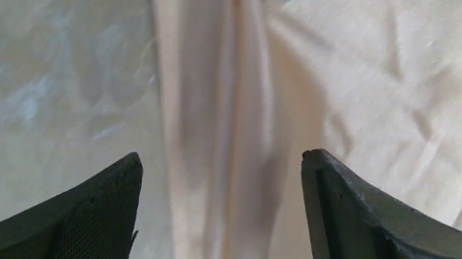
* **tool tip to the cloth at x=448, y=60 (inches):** 5
